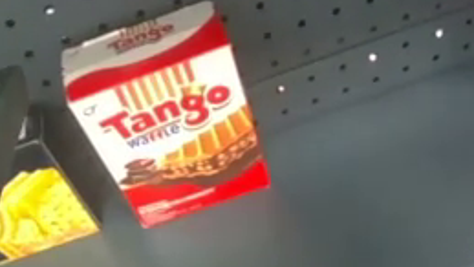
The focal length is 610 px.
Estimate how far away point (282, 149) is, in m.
0.457
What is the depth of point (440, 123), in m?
0.442
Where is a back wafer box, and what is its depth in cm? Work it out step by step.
Position in the image: (167, 117)
Endpoints: (91, 142), (243, 90)
Span in the image = √((243 - 91)² + (142 - 90)²) = 161 px
True span ≈ 9.7 cm
Distance = focal length · true span / span in the image = 610 · 9.7 / 161 = 36.8 cm
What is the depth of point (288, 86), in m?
0.444
